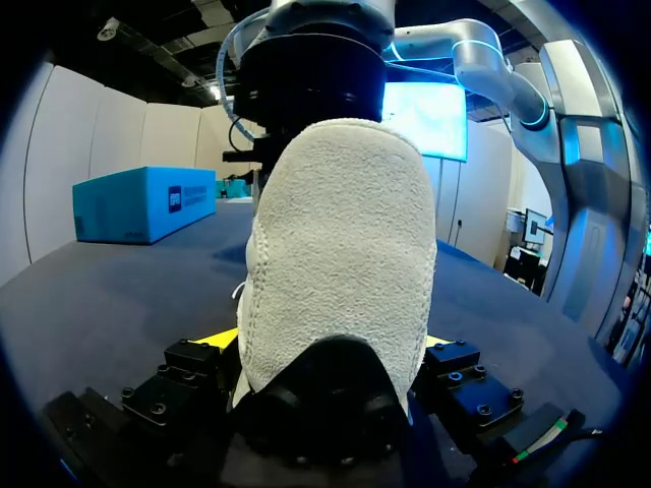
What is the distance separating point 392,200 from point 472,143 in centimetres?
274.9

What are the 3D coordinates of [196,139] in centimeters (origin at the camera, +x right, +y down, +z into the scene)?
(-166.0, -143.6, 219.8)

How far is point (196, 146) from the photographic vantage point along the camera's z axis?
2.235 m

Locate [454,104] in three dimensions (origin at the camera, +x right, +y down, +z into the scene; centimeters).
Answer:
(98.8, -109.7, 112.2)

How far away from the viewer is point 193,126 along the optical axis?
6.808 ft

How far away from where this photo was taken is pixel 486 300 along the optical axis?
211 mm

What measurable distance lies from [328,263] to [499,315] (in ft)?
0.792

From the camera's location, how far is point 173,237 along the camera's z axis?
0.351 m

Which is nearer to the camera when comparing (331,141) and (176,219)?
(331,141)

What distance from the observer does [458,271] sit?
302 millimetres

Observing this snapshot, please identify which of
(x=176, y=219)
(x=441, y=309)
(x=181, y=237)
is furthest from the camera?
(x=176, y=219)

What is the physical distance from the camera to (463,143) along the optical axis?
1183mm

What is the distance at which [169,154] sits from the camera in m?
1.894

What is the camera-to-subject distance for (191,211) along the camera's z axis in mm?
464

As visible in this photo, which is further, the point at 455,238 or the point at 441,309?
the point at 455,238

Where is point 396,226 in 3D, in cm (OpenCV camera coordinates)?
(2.2, -0.7, 6.3)

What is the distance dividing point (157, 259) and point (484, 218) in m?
2.883

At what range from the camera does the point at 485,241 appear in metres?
2.141

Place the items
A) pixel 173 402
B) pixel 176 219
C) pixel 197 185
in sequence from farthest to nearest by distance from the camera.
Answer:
1. pixel 197 185
2. pixel 176 219
3. pixel 173 402

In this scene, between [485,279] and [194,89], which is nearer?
[485,279]

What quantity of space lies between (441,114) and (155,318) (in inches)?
72.68

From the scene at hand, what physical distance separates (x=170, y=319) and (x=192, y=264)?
4.89 inches

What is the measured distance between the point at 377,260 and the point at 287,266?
2.6cm
